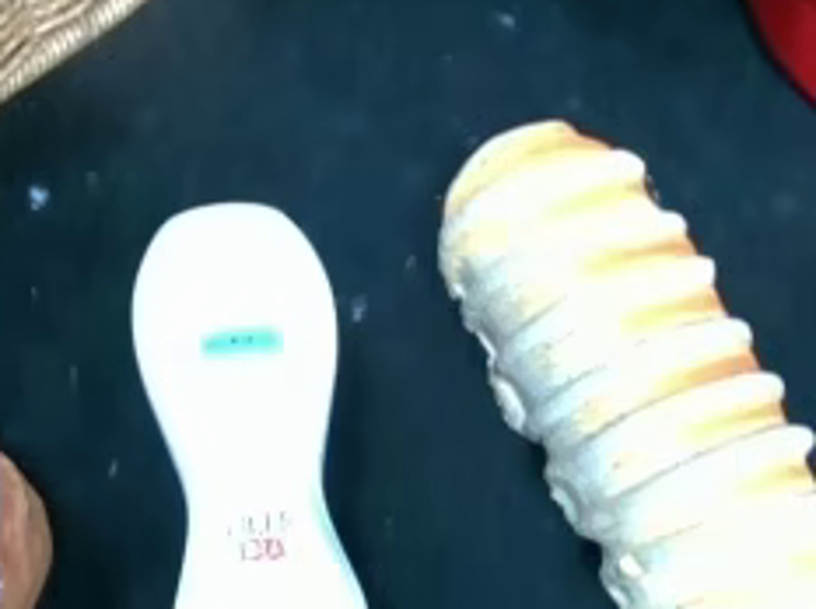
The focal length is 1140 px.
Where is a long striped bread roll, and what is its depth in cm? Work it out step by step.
Location: (632, 379)
Edge pixels: (545, 444), (748, 326)
Size in the image = √((748 - 545)² + (444 - 326)²) = 235 px
Actual size ≈ 5.8 cm
Depth = focal length · actual size / size in the image = 1140 · 5.8 / 235 = 28.1 cm
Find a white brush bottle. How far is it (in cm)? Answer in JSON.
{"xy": [236, 323], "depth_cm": 26.1}
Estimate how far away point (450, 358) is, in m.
0.303
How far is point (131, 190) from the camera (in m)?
0.310
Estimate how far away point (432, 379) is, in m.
0.300
